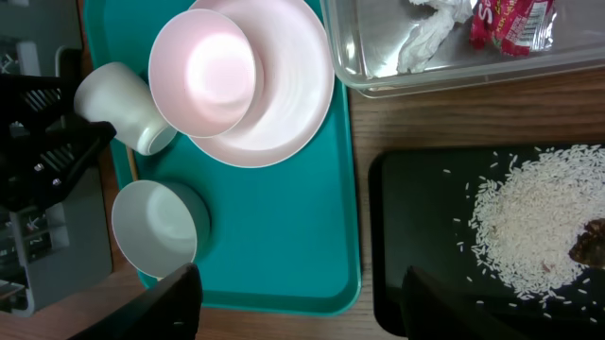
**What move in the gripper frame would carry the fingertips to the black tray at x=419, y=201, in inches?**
Go 5 inches right, 3 inches down and 8 inches forward.

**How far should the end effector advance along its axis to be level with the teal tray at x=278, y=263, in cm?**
22 centimetres forward.

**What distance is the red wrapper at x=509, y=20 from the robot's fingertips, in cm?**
25 centimetres from the fingertips.

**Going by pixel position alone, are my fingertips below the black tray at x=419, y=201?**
Yes.

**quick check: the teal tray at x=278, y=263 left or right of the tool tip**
Left, as far as I can tell.

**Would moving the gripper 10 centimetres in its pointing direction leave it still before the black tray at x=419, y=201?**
Yes

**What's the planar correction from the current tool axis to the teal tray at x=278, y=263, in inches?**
In the gripper's own frame, pointing the fingers straight at the teal tray at x=278, y=263 calls for a shift of 1 inch left and 7 inches down.

